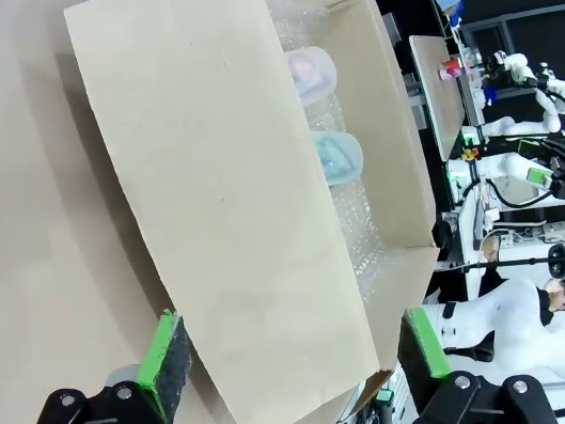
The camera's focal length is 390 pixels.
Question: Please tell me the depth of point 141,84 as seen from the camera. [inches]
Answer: approximately 8.5 in

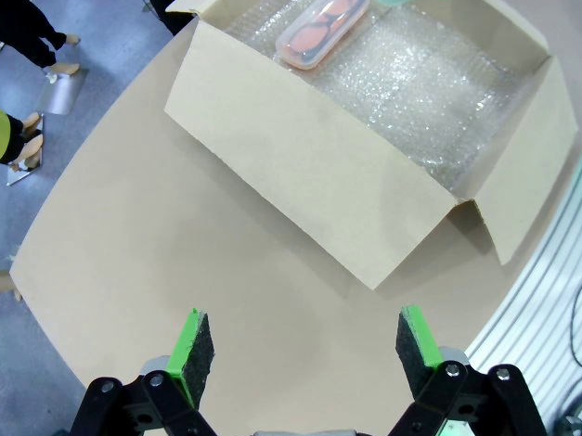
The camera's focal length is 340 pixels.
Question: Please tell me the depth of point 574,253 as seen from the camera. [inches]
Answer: approximately 13.7 in

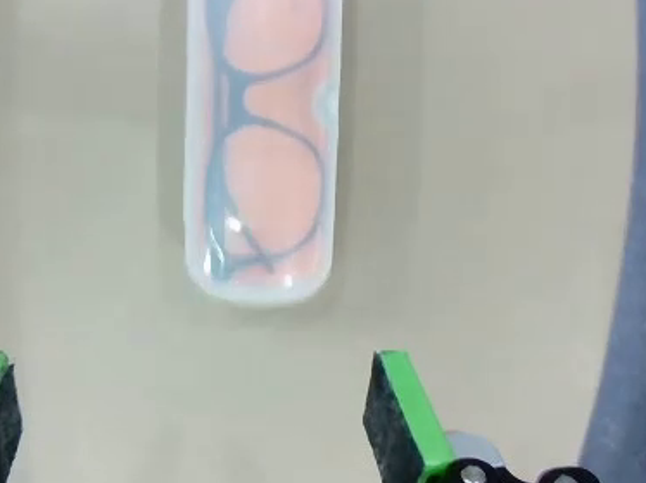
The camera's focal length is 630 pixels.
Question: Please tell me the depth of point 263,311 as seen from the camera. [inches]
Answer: approximately 11.1 in

